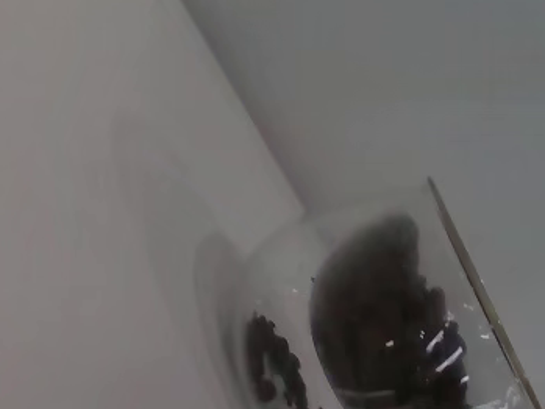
how far away is the surface at (324, 120) from the point near (384, 327)
Report lengths in millimeters. Answer: 280 millimetres
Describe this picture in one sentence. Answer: A dim, slightly blurry close-up shows a see-through container or packet with dark, lumpy pieces inside and a thin brownish straight edge, against plain pale grey surfaces.
Depth-wise, the surface at (142, 213) or the surface at (24, 94): which comes first? Answer: the surface at (24, 94)
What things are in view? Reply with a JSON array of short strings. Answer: ["clear container or packet", "dark lumpy pieces", "pale grey surfaces"]
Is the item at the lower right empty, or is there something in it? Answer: Something in it
